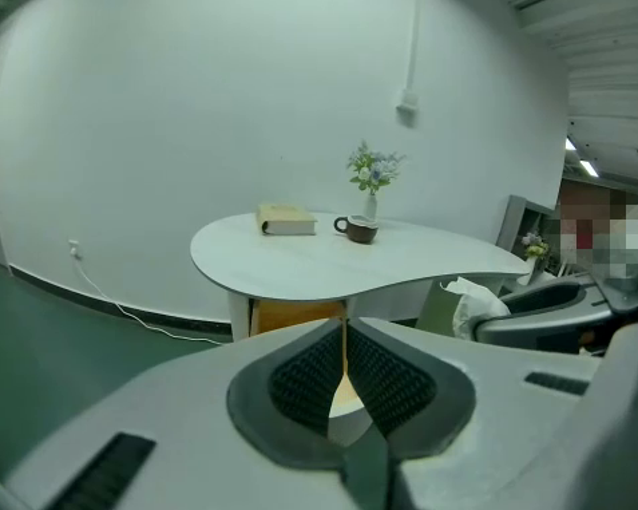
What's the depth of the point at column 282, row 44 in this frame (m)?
Along the camera's viewing axis, the point at column 282, row 44 is 0.570 metres out.
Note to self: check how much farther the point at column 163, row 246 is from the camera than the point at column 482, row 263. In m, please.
Measured from the camera, the point at column 163, row 246 sits behind the point at column 482, row 263 by 0.307 metres.
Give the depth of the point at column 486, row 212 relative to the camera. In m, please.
In this image, the depth of the point at column 486, row 212 is roughly 1.068 metres.
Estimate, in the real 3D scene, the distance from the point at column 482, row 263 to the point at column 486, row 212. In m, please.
The straight-line distance between the point at column 482, row 263 and the point at column 486, row 212 is 0.826 metres.
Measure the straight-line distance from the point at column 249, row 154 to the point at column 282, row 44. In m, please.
The 3D distance between the point at column 249, row 154 and the point at column 282, row 44 comes to 0.502 metres.
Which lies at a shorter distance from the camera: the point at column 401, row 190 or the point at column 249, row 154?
In the depth comparison of the point at column 401, row 190 and the point at column 249, row 154, the closer one is the point at column 249, row 154.
